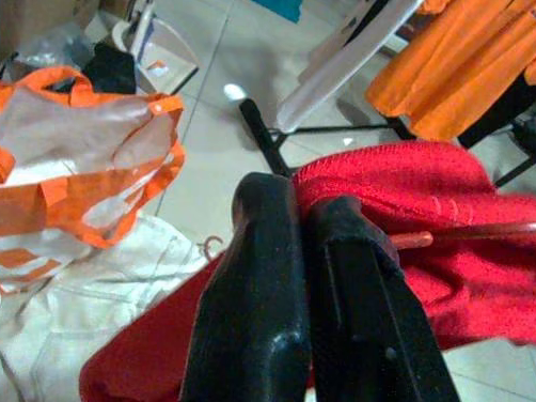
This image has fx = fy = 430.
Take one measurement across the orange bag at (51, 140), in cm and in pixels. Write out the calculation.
True size ≈ 32.8 cm
Opposite edges: (45, 68), (64, 266)
Size in the image = √((64 - 45)² + (266 - 68)²) = 199 px
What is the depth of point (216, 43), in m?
1.434
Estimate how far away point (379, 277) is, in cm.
6.7
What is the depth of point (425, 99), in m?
1.363
